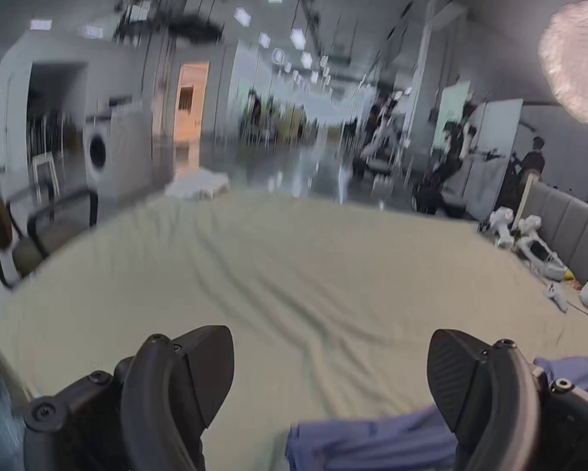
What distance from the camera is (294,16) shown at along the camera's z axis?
5.102 metres

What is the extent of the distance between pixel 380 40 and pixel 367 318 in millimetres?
7997

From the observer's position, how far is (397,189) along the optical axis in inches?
144.36

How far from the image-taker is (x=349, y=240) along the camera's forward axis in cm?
75.5

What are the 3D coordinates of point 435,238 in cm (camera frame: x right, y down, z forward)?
(56.2, 1.8, 84.6)

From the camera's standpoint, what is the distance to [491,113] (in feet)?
7.427

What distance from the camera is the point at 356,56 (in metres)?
5.657

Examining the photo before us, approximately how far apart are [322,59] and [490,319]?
7676 mm

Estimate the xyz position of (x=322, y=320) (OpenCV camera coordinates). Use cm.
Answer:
(5.1, 16.3, 43.8)

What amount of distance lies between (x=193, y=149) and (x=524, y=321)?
6001 millimetres

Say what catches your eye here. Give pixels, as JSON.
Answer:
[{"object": "blue short-sleeved shirt", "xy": [366, 450]}]

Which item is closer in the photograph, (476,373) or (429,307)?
(476,373)

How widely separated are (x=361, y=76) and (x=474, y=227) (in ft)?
22.248

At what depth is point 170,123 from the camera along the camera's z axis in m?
6.125

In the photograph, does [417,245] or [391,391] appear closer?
[391,391]

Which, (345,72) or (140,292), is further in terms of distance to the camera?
(345,72)

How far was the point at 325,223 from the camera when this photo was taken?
859 mm

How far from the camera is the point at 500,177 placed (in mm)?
2109
